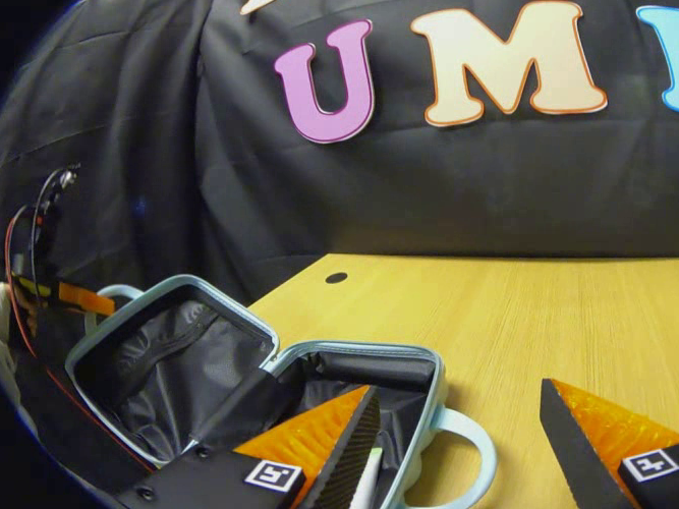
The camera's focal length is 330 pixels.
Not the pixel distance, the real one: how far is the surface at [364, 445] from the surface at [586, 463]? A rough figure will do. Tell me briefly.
The surface at [364, 445] and the surface at [586, 463] are 3 in apart.

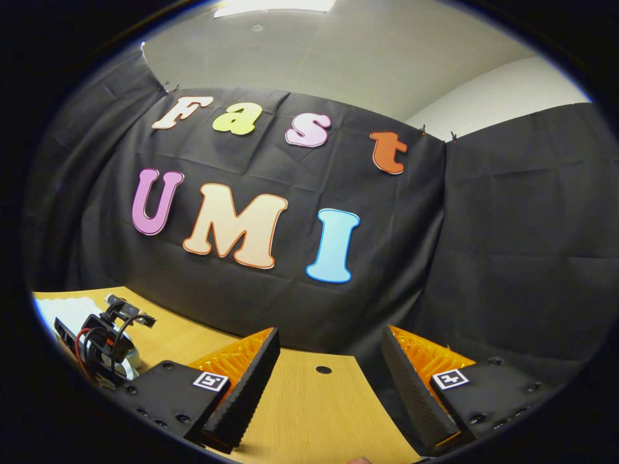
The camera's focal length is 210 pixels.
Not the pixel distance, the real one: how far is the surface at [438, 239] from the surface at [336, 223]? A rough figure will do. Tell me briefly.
The surface at [438, 239] and the surface at [336, 223] are 20 in apart.

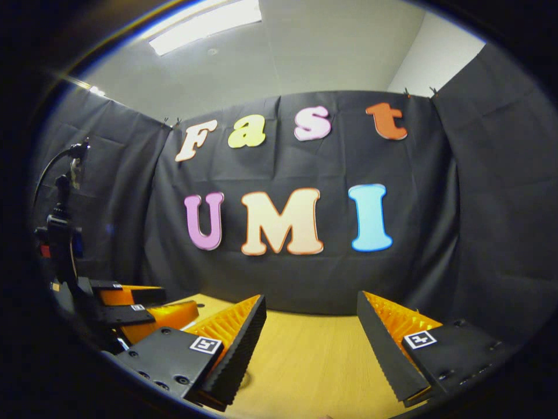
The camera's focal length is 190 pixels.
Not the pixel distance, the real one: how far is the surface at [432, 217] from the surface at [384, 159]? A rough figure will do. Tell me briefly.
The surface at [432, 217] and the surface at [384, 159] are 14 in apart.

